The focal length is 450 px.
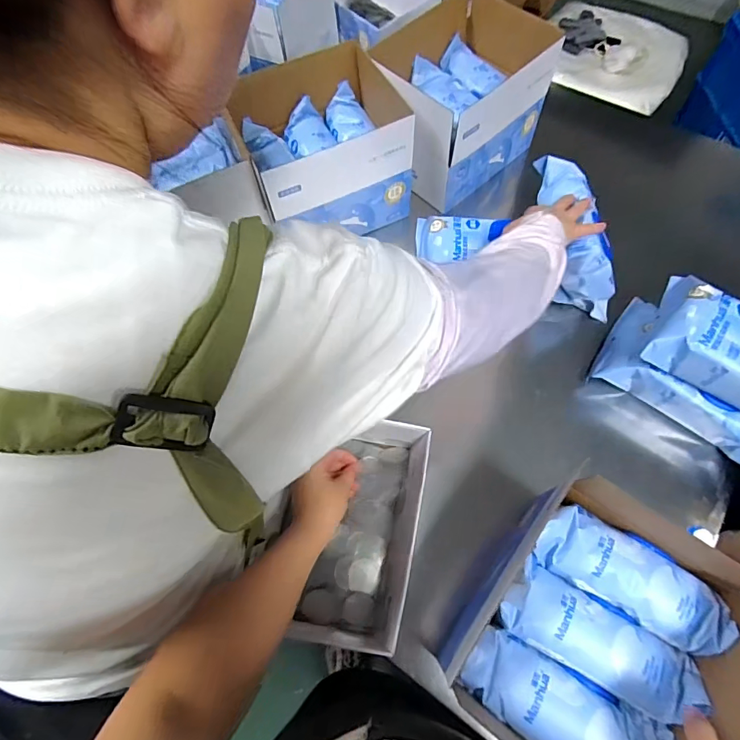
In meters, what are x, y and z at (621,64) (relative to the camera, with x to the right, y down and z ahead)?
(0.658, -0.800, 1.167)

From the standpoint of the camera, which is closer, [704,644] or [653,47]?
[704,644]

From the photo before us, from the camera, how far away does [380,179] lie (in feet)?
2.32

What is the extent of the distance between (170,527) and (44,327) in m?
0.12

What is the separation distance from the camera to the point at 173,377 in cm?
19.1

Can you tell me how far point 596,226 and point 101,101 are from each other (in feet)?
2.14

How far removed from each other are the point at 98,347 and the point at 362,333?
0.13 meters

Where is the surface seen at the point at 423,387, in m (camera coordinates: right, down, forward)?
(0.041, 0.013, 0.346)

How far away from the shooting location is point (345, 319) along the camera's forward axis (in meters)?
0.24

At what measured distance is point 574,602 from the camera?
1.512 feet

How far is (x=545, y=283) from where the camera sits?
1.661ft

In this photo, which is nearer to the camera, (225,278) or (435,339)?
(225,278)

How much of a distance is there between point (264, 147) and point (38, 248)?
26.08 inches

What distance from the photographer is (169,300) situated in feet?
0.61

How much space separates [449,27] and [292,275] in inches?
30.50

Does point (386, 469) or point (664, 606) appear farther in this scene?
point (386, 469)

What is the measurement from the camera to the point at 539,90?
0.75 meters

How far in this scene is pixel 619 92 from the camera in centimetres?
117.9

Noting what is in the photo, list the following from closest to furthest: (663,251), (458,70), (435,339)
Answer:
1. (435,339)
2. (458,70)
3. (663,251)

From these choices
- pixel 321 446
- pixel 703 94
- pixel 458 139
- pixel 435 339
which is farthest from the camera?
pixel 703 94

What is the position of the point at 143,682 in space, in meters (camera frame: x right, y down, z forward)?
(-0.158, 0.217, 0.310)

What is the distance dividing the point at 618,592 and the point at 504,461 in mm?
302

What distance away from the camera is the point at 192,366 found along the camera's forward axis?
0.627ft
